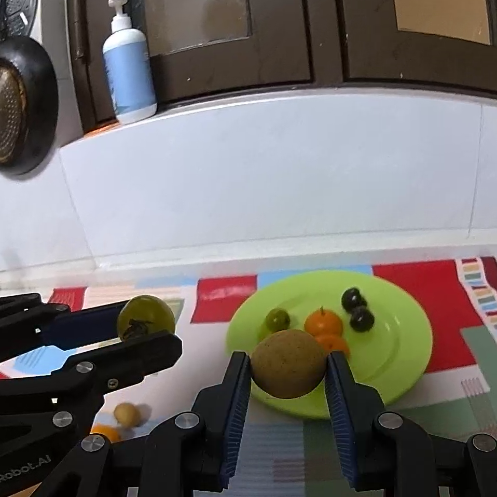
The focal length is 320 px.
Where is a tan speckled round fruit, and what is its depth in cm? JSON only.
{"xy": [289, 361], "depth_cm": 10.8}
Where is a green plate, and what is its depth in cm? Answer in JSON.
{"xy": [390, 356], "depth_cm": 29.9}
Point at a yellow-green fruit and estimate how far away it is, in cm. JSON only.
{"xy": [146, 314], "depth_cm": 14.2}
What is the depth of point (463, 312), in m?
0.347
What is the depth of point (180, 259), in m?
0.437
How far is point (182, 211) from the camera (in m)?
0.404
